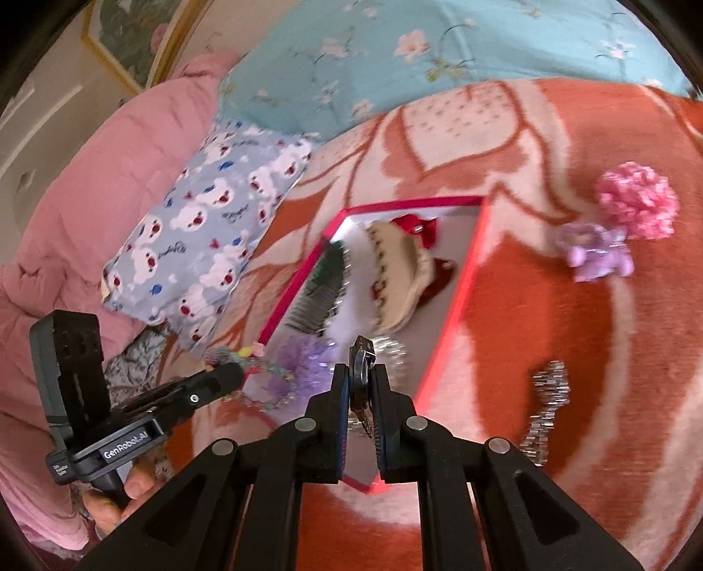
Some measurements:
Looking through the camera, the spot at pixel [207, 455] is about 0.06 metres away.
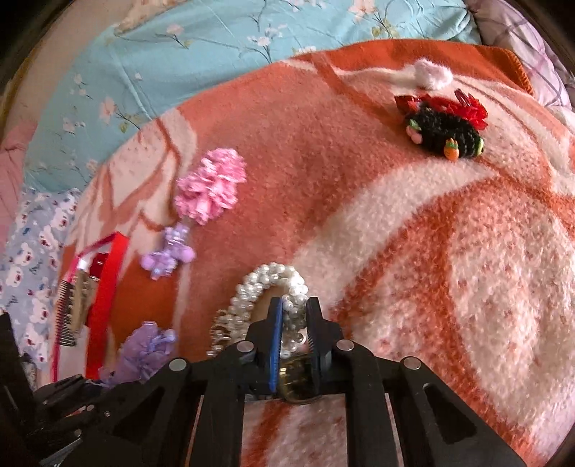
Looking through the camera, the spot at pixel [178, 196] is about 0.22 metres away.
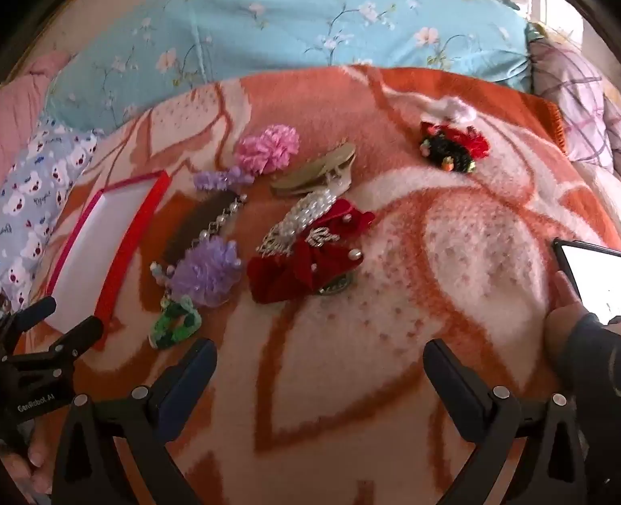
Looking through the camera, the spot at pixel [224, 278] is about 0.20 metres away.
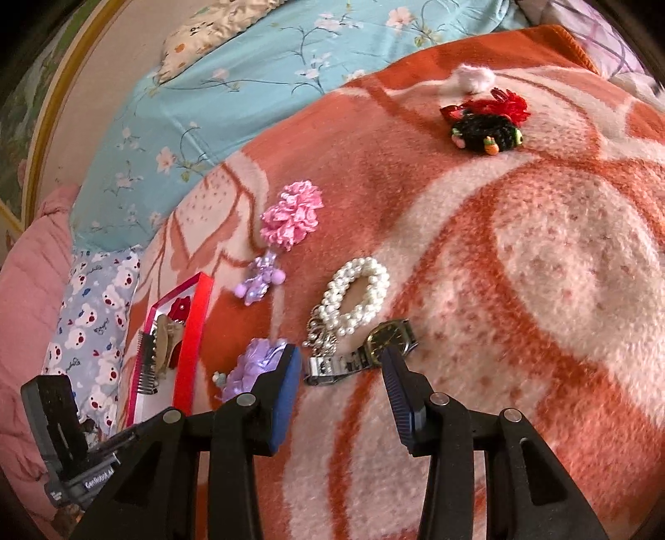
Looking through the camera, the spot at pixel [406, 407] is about 0.07 metres away.
